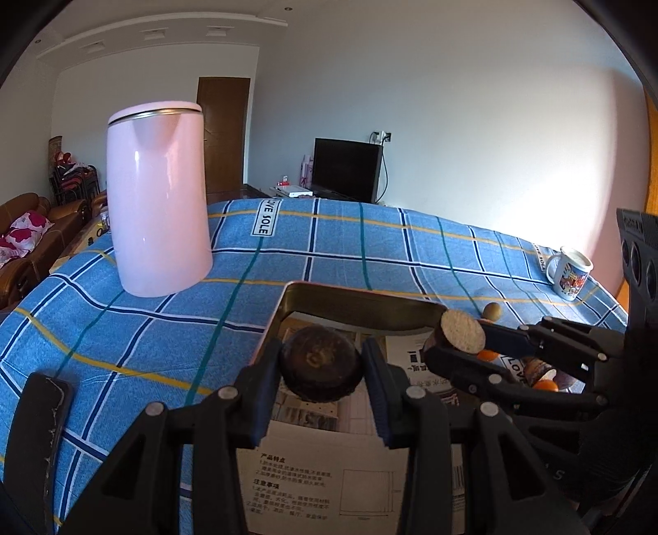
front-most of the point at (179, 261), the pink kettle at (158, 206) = the pink kettle at (158, 206)
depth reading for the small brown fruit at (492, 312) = 26.4 cm
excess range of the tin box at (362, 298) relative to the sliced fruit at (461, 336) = 9.5 cm
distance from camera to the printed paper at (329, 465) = 12.5 cm
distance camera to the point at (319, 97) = 198.0 cm
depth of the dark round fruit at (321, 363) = 9.7 cm
